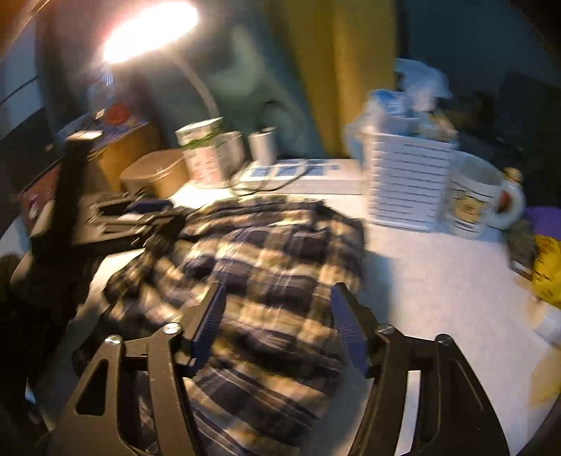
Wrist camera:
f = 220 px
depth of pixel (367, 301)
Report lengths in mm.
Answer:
Somewhere near 163 mm.
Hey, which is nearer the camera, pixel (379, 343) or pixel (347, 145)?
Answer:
The closer one is pixel (379, 343).
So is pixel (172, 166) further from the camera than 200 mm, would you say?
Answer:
yep
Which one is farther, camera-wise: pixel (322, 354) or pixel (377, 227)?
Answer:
Pixel (377, 227), I'd say.
